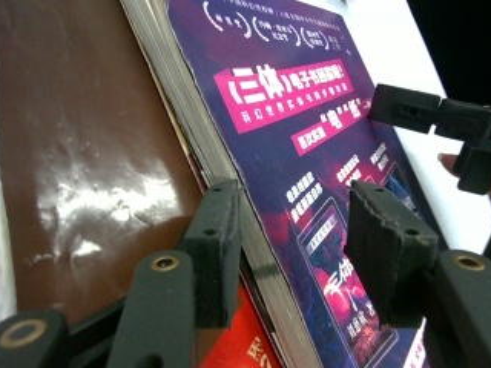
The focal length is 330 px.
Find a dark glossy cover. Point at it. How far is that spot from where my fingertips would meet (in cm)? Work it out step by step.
Where the fingertips would meet: at (296, 206), depth ≈ 11.4 cm
Dark glossy cover: at (89, 144), depth ≈ 9.8 cm
Forward = object depth − fingertip depth = 9.8 − 11.4 = -1.6 cm
Right of the fingertips ≈ -6.2 cm
Down from the fingertips ≈ -1.9 cm
Distance = √(forward² + right² + down²) = √((-1.6)² + (-6.2)² + (-1.9)²) = 6.7 cm
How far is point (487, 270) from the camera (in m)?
0.064
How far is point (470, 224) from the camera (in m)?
0.353
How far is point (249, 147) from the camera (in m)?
0.138
